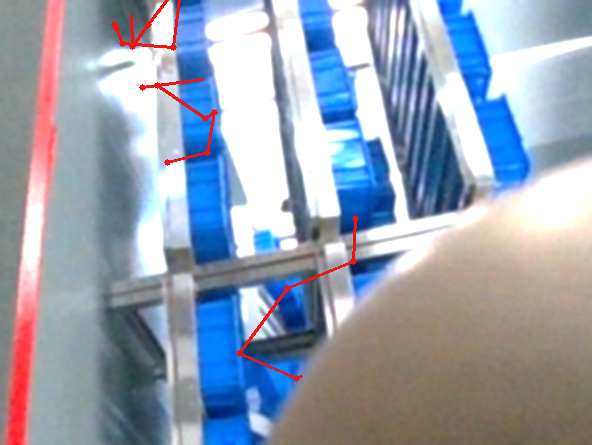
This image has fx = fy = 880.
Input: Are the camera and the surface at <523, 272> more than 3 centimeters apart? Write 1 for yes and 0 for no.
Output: 1
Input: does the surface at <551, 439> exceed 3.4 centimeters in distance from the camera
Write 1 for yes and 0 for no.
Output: 1
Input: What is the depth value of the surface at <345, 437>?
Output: 6.4 centimeters
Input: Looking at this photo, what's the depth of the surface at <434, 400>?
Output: 6.1 centimeters
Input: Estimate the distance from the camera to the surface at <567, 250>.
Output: 6.3 centimeters
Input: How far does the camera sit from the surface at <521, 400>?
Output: 5.8 centimeters
